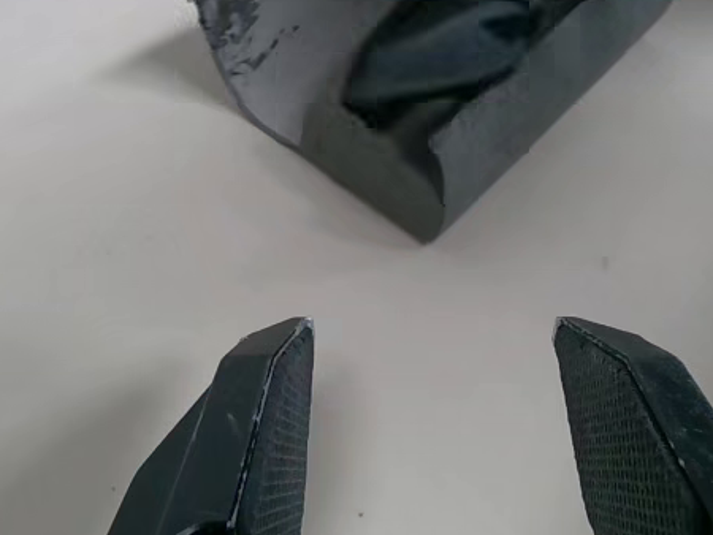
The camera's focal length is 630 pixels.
1. Which of the point at <238, 141> and the point at <297, 394> is the camera farther from?
point at <238, 141>
2. What is the distance between the camera and the point at <701, 456> (centimeters)? Digits only.
6.2
3. camera to the point at <403, 37> distance pls
Report lengths in centimeters. Digits only.
20.3
4. Can you tell how far the point at <316, 91> is from the camera (centimeters)? Digits only.
20.9
5. What is the direct line distance between the point at <316, 91> and the point at <238, 141> (centimeters)? Digits only.
3.2
6. distance camera the point at <496, 121>
Report lengths in centimeters. Digits only.
18.5
